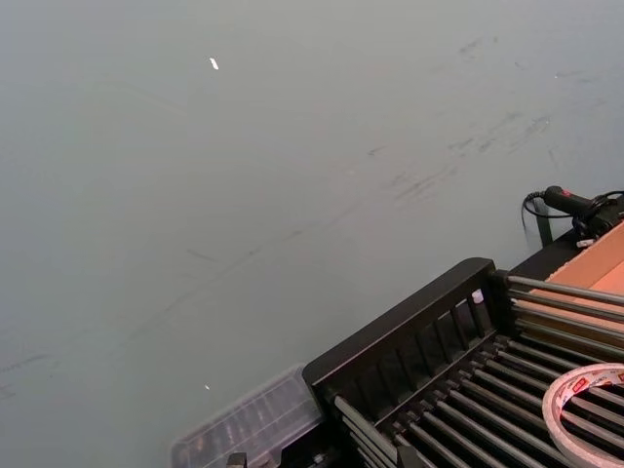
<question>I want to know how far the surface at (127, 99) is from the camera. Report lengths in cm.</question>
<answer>It's about 35.2 cm away.</answer>
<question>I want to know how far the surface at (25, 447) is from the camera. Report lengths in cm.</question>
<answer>It's about 42.9 cm away.</answer>
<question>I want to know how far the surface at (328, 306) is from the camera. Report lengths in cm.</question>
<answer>It's about 50.4 cm away.</answer>
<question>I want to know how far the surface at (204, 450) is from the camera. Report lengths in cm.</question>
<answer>It's about 43.7 cm away.</answer>
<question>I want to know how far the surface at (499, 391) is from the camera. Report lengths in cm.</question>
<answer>It's about 37.7 cm away.</answer>
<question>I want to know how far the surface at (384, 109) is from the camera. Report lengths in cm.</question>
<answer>It's about 45.1 cm away.</answer>
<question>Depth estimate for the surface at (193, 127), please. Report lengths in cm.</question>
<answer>37.9 cm.</answer>
